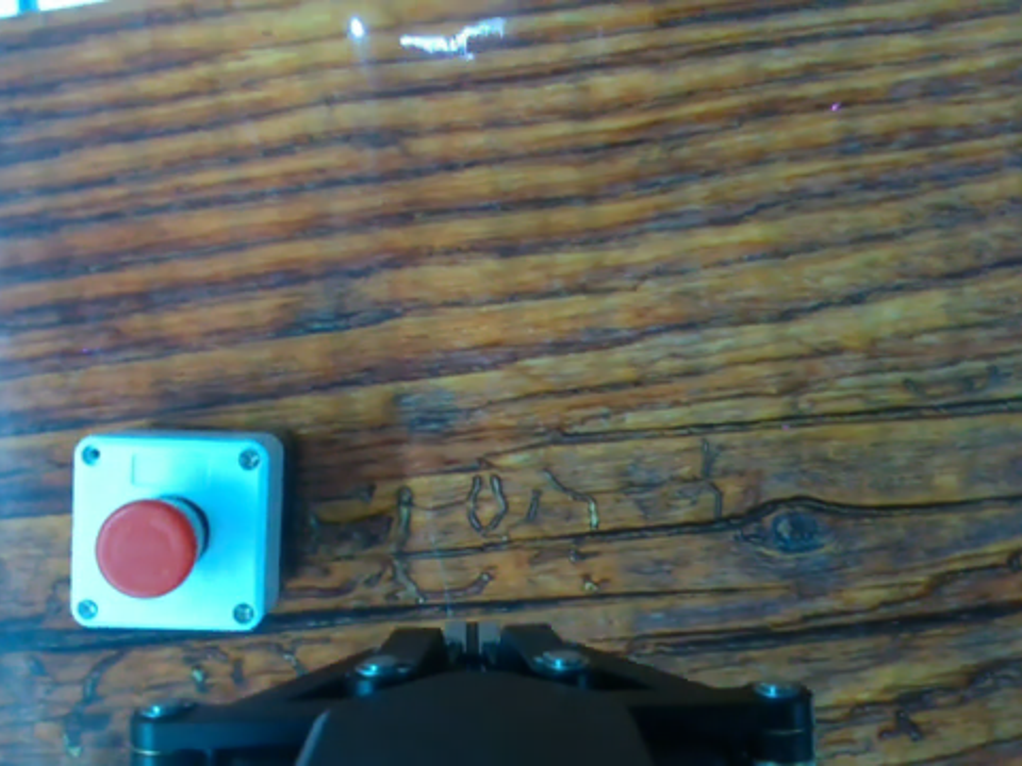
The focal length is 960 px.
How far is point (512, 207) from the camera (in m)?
0.428
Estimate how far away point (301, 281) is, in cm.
42.6
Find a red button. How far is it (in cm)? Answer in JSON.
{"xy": [150, 535], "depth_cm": 33.0}
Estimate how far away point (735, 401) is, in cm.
43.1
